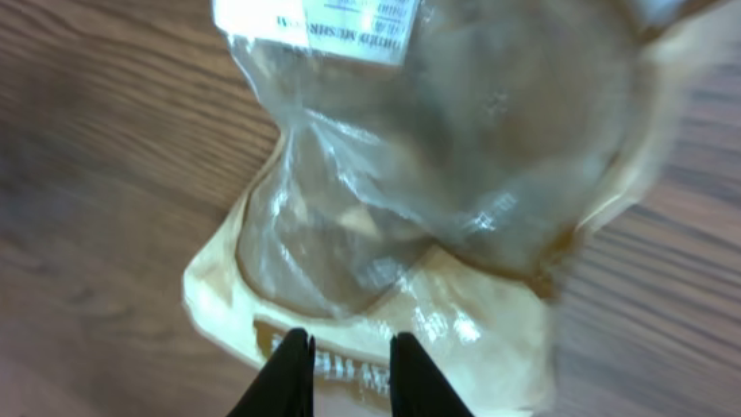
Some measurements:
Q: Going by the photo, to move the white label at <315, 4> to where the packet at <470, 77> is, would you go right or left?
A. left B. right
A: B.
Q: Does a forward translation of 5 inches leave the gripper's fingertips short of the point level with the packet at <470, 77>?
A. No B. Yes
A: A.
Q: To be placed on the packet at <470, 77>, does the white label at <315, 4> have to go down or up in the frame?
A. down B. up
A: A.
